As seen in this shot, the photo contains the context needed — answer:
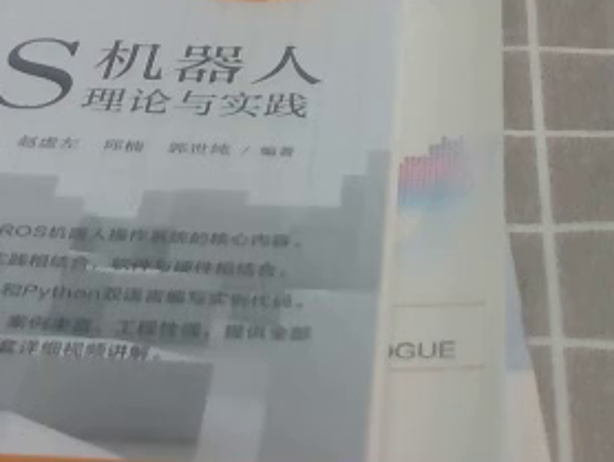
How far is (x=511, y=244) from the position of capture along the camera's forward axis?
328 millimetres

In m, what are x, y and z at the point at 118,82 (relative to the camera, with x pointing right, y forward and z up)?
(-0.044, 0.313, 0.034)

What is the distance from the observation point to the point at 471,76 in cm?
34.7

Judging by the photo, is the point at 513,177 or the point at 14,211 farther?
the point at 513,177

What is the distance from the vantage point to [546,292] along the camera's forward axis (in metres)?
0.315

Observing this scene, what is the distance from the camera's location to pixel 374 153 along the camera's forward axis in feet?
0.958

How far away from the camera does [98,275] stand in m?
0.264

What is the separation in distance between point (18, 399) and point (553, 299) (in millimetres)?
133

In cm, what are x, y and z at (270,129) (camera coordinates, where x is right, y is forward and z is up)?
(-0.8, 29.9, 2.3)

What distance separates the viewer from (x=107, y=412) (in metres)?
0.237

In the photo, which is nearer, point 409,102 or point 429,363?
point 429,363

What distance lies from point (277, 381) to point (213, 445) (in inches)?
0.72

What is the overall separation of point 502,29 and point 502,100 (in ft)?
0.120

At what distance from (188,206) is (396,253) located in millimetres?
49

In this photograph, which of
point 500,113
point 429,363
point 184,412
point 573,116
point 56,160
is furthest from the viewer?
point 573,116

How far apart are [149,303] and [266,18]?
4.01 inches

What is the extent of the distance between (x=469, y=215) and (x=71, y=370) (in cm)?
10.5

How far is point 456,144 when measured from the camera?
1.067 ft

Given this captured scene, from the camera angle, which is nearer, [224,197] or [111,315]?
[111,315]

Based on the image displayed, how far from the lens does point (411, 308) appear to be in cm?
28.3

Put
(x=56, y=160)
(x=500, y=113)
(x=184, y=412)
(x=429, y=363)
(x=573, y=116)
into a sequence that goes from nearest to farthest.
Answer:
(x=184, y=412) < (x=429, y=363) < (x=56, y=160) < (x=500, y=113) < (x=573, y=116)

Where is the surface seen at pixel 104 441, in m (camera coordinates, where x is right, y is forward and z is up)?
(-0.035, 0.232, -0.037)

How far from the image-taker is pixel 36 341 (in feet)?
0.822
